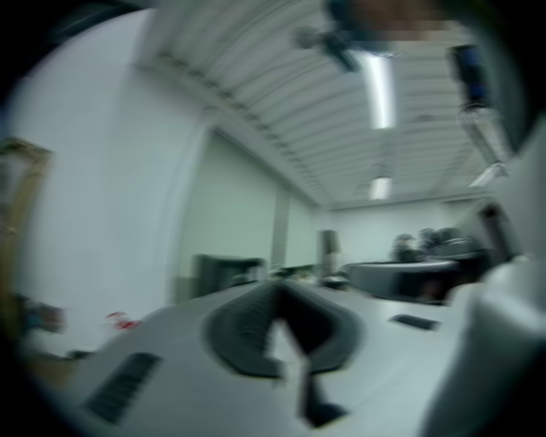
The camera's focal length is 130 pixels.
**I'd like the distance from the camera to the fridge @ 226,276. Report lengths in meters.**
0.75 metres

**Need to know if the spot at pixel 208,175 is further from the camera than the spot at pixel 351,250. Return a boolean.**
false

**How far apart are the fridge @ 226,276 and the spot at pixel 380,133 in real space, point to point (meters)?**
2.77 metres

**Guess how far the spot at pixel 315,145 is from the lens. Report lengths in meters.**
2.11 metres

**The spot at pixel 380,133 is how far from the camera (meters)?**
1.51 metres

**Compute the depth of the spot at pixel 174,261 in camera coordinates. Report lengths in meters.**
1.04 metres

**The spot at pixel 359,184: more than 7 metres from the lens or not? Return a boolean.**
false

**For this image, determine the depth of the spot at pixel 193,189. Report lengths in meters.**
1.29 metres

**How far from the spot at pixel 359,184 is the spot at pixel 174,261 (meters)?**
4.12 metres

